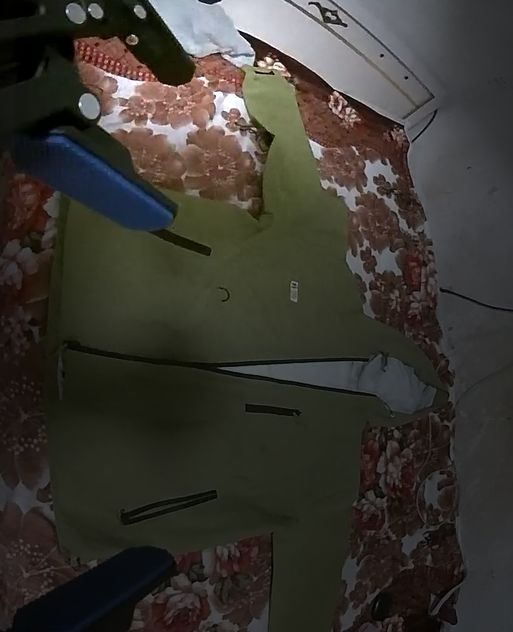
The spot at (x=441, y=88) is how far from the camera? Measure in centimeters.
121.5 cm.
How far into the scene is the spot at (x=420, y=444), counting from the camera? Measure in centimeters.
105.9 cm.
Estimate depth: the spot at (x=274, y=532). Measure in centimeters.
66.4 cm.
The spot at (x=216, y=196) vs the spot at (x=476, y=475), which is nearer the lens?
The spot at (x=216, y=196).
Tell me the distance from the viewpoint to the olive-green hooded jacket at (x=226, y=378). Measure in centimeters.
71.4 cm.
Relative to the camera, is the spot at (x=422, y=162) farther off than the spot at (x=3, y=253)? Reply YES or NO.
YES.
